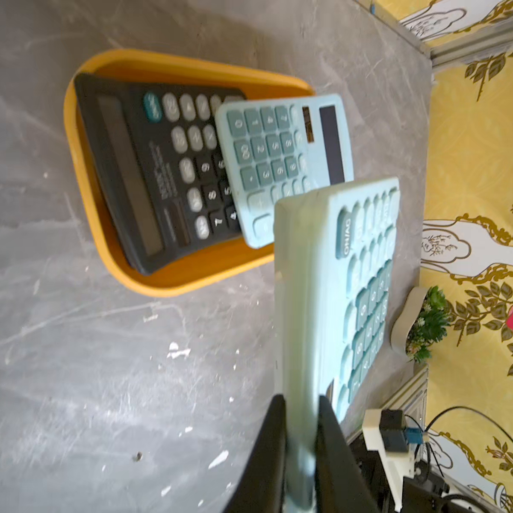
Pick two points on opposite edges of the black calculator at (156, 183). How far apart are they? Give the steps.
Real size ≈ 12.6 cm
Opposite edges: (155, 271), (159, 83)
Size in pixels = √((159 − 155)² + (271 − 83)²) = 188 px
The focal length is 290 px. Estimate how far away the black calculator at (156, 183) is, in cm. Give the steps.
Distance = focal length × real size / size in pixels = 290 × 12.6 / 188 = 19.4 cm
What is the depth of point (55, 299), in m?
0.227
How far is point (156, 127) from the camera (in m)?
0.205
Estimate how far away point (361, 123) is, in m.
0.482
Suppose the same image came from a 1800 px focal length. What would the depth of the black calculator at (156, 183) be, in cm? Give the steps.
Distance = focal length × real size / size in pixels = 1800 × 12.6 / 188 = 120.6 cm
